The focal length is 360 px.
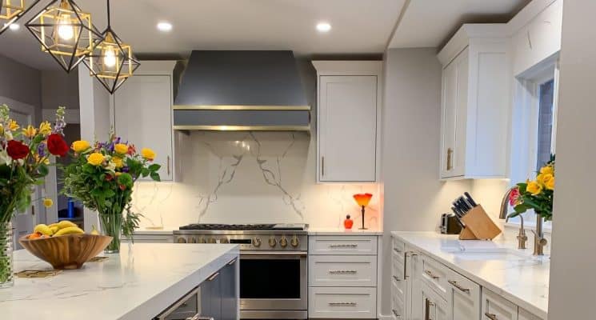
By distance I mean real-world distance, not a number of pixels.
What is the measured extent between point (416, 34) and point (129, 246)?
97.3 inches

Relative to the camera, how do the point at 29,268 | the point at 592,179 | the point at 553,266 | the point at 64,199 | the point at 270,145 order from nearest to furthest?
1. the point at 592,179
2. the point at 553,266
3. the point at 29,268
4. the point at 270,145
5. the point at 64,199

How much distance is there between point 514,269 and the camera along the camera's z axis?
164cm

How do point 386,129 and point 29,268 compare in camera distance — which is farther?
point 386,129

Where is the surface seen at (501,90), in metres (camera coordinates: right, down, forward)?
(1.40, -0.48, 2.48)

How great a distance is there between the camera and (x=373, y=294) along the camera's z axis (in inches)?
128

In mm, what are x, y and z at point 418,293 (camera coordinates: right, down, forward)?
(796, 884, 2385)

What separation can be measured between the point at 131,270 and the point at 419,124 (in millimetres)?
2542

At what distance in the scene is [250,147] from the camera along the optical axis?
12.2 ft

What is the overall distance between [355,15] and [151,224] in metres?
2.82

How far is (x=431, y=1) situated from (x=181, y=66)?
240cm

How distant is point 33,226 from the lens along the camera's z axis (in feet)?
12.9

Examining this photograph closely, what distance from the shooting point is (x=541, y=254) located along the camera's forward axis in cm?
190

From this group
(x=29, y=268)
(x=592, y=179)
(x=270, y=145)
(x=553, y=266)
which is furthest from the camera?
(x=270, y=145)

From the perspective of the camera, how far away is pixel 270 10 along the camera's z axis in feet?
8.20

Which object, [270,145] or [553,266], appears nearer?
[553,266]

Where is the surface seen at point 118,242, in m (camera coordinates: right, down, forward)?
(-0.87, 0.40, 1.74)

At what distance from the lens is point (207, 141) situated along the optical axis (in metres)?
3.72

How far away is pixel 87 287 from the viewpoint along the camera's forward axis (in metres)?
1.13

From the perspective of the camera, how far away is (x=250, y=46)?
3236 mm

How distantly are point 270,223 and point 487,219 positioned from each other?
6.61ft

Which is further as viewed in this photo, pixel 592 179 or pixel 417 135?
pixel 417 135

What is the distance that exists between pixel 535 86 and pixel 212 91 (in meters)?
2.49
